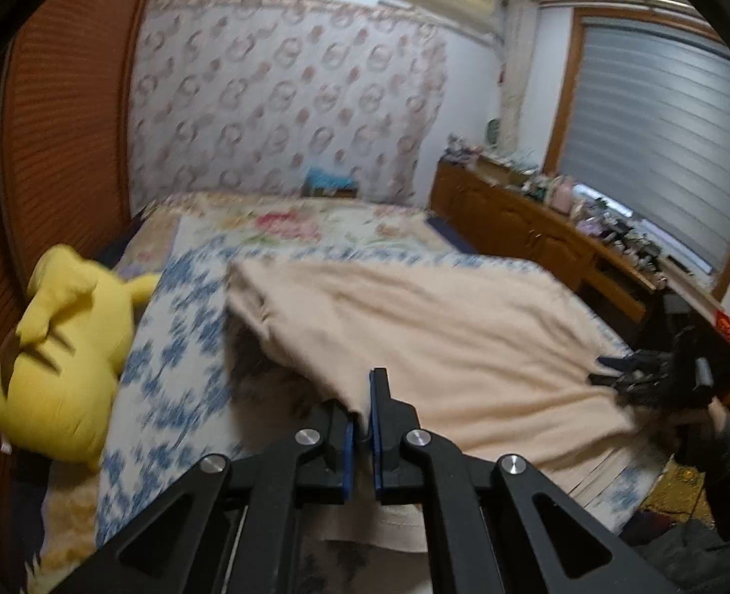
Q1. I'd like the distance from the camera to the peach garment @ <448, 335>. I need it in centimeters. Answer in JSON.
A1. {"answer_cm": 31.1}

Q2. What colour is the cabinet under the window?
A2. brown

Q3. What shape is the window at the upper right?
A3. rectangular

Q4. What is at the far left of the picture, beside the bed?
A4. a plush toy

